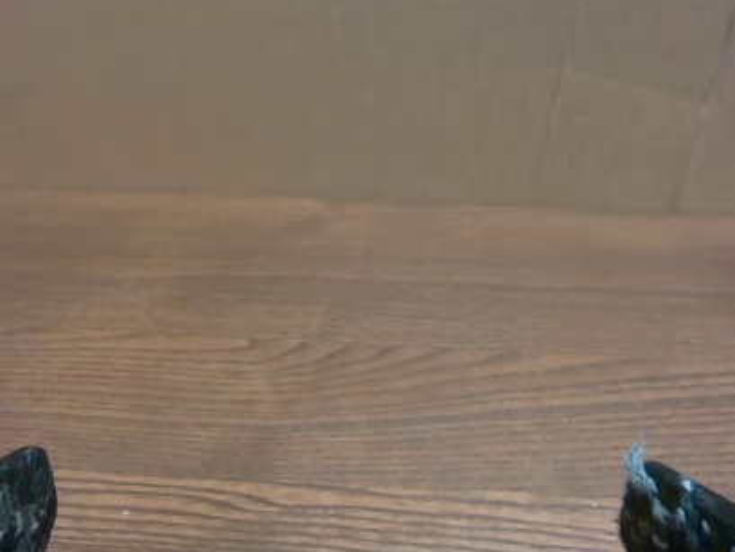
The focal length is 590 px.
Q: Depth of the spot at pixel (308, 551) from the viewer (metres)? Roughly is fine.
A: 0.27 metres.
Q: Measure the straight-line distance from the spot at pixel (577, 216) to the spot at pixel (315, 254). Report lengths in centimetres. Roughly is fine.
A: ~28 centimetres
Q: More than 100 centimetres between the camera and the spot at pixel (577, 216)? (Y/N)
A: N
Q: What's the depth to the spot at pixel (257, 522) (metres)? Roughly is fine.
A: Roughly 0.28 metres from the viewpoint.
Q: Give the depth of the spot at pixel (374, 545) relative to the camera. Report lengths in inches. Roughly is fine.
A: Looks like 11 inches.
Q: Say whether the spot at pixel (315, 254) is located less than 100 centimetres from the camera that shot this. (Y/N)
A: Y
